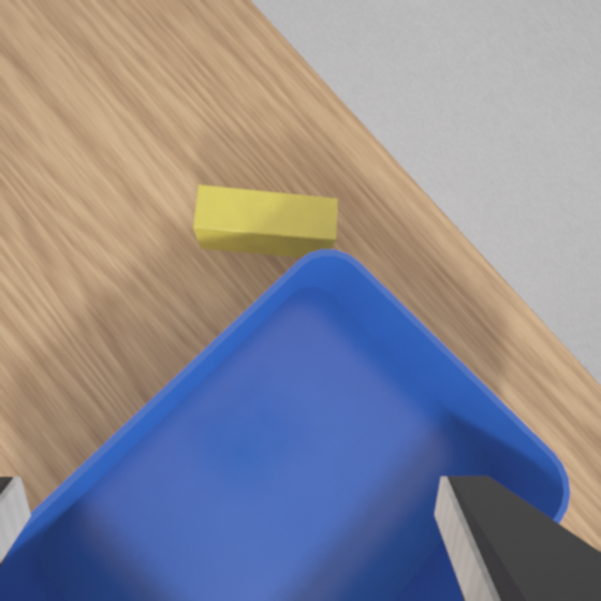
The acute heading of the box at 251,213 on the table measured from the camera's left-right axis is 3°.
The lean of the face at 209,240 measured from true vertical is 0°.
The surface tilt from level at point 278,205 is 0°.
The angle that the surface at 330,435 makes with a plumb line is 90°.
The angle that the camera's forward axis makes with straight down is 13°.
